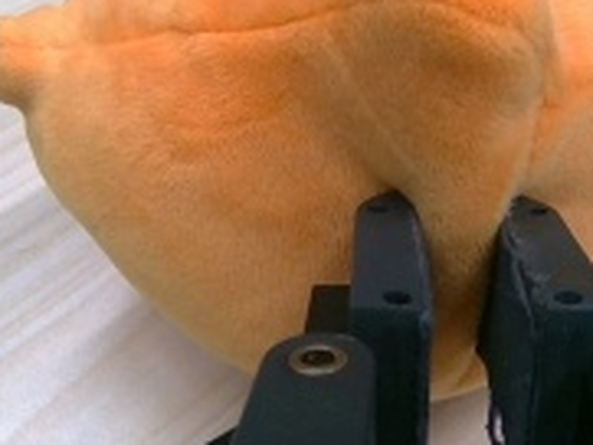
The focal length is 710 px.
Prompt: Estimate depth: the orange plush at column 352, row 103. (Unit: millimeters) Leave out the unit.
Response: 94

Prompt: Is the gap between the camera and point column 250, row 302 smaller than 50 millimeters?
Response: No

Prompt: Farther one, point column 529, row 47 or point column 280, row 332?
Response: point column 280, row 332

Prompt: i need the depth for point column 267, row 17
(Unit: millimeters) Leave out the unit.
Response: 97

Prompt: is point column 584, row 14 nearer to camera compared to point column 24, row 289
Response: Yes

Prompt: depth from camera for point column 106, row 351
(Unit: millimeters) Leave out the unit.
Response: 178

